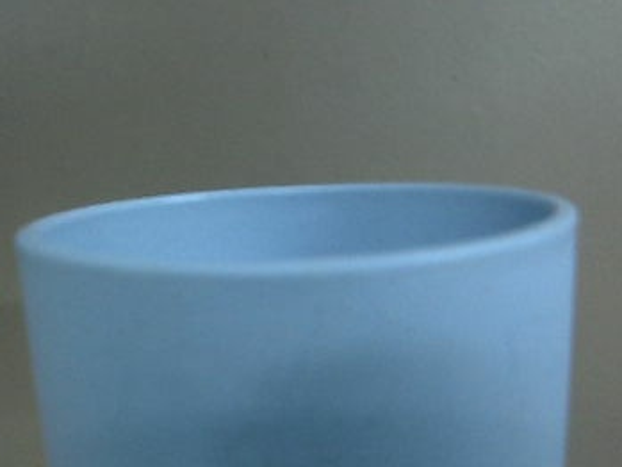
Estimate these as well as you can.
closer to camera: point 343,460 or point 268,123?
point 343,460
closer to camera: point 394,45 or point 122,234?
point 122,234
closer to camera: point 373,125 or point 2,227?
point 2,227
If I'm looking through this camera, how far away is point 20,148 in mm?
199 mm
